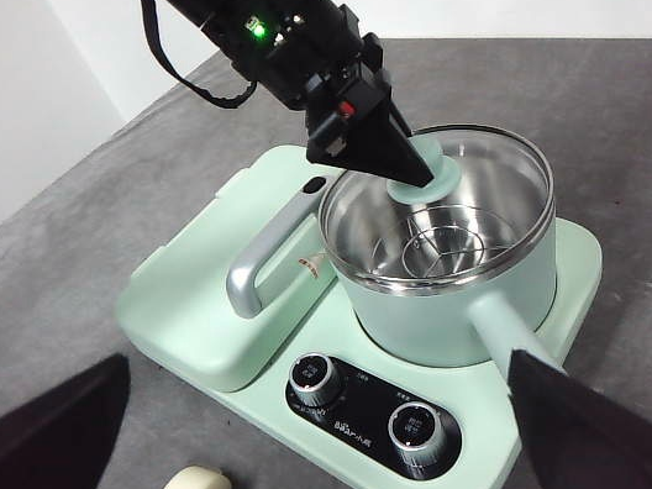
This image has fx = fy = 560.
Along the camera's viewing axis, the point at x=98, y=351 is 23.1 in out.
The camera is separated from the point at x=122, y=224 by 29.4 in.
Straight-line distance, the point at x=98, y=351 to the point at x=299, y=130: 15.3 in.
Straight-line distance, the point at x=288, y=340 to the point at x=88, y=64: 53.6 in.
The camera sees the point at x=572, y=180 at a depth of 21.5 in.
